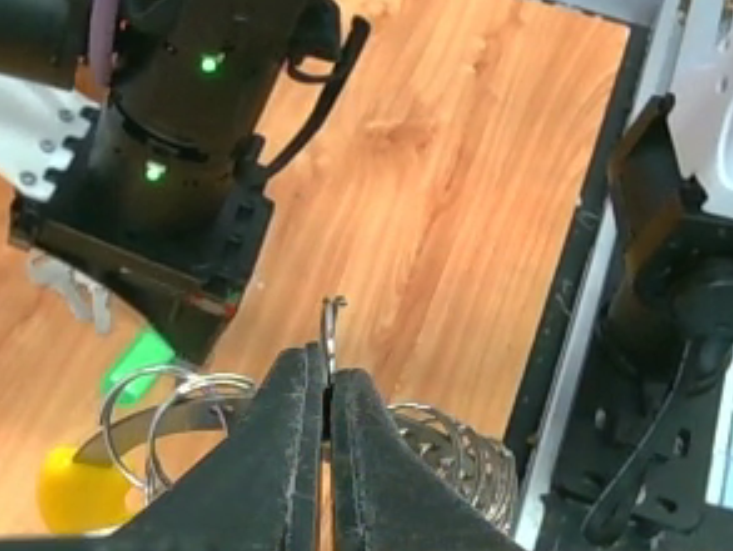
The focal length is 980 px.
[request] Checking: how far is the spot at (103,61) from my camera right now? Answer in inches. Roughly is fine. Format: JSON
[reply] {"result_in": 12}
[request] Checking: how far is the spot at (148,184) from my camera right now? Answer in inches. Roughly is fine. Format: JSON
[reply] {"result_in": 14}
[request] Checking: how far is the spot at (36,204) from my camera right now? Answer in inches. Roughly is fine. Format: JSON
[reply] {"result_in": 14}
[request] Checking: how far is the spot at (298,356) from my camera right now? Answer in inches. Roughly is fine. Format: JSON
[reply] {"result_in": 6}
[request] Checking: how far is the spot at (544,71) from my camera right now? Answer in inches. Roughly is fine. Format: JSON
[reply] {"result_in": 25}
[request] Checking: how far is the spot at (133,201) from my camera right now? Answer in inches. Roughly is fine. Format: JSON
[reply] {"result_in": 14}
